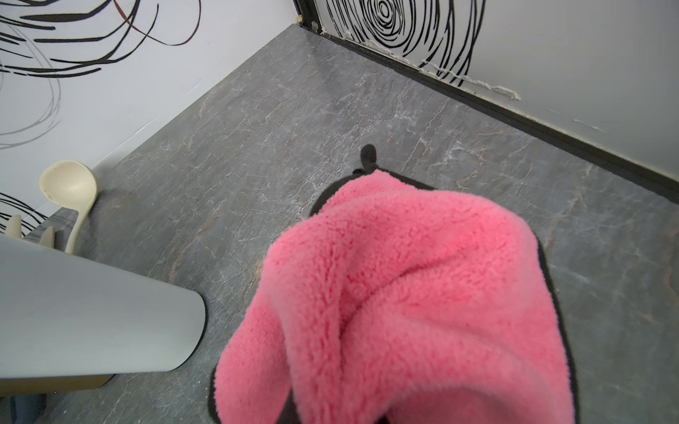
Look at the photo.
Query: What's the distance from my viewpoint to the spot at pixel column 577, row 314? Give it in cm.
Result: Close to 14.1cm.
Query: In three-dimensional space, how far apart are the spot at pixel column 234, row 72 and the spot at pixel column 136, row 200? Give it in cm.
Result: Straight line: 26.0cm.
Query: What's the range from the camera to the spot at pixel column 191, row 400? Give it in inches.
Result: Around 7.5in.
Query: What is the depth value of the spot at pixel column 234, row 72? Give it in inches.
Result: 17.0in.
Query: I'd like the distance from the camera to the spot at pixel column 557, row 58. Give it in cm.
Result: The spot at pixel column 557, row 58 sits about 20.7cm away.
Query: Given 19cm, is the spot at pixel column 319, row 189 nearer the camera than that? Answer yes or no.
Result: no
